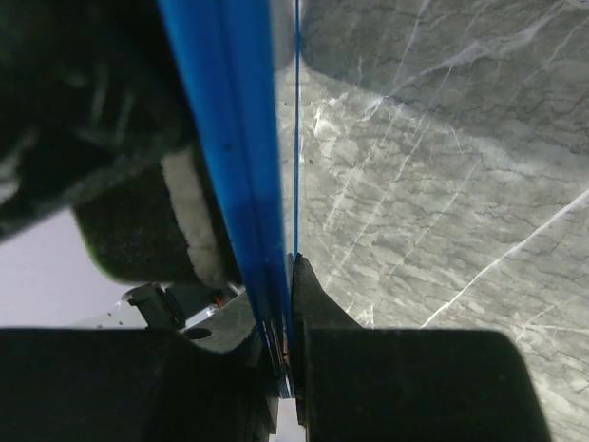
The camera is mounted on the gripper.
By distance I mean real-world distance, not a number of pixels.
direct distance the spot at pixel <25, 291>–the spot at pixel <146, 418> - 86.4 cm.
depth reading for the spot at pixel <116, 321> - 49.4 cm.
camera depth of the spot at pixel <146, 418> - 3.0 cm.
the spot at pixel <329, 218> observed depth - 30.0 cm.
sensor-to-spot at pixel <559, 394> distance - 20.8 cm.
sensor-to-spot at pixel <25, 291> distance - 72.2 cm.
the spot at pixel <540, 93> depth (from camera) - 15.0 cm.
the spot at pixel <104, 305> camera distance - 85.4 cm.
